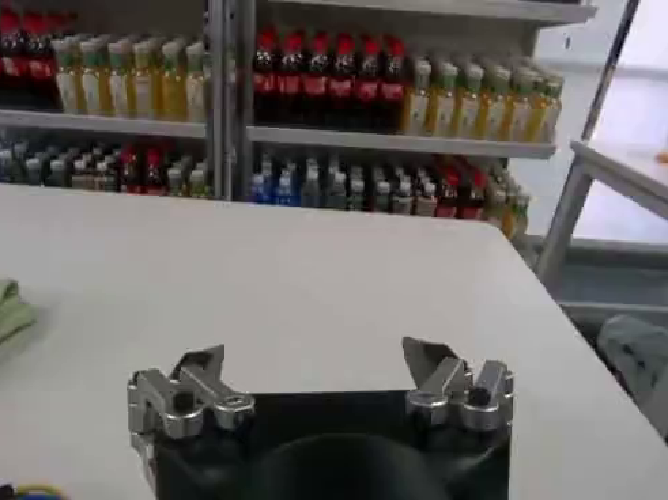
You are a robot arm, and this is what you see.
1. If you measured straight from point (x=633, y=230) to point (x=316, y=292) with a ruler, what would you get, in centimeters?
219 centimeters
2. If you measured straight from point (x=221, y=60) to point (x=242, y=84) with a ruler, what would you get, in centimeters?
14 centimeters
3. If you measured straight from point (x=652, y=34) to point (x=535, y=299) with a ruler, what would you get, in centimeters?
182 centimeters
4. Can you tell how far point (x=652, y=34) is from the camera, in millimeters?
1767 millimeters
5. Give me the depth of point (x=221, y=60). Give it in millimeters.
1113 millimeters
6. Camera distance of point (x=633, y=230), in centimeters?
214 centimeters
